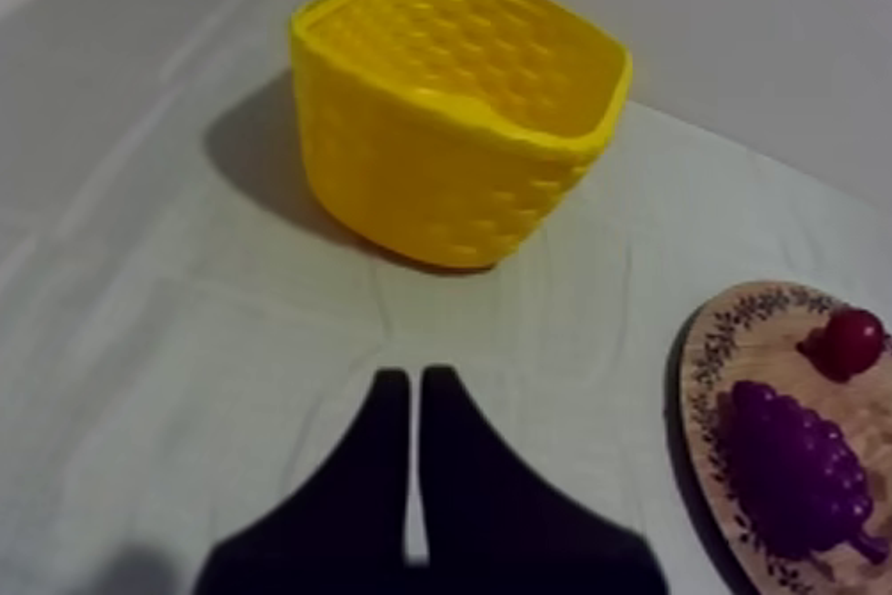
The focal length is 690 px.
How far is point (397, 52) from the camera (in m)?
0.514
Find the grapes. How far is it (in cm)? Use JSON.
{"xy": [795, 471], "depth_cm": 30.9}
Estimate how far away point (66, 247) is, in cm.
35.3
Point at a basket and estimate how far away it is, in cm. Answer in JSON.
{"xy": [430, 185], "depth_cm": 36.1}
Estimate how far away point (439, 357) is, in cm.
36.8
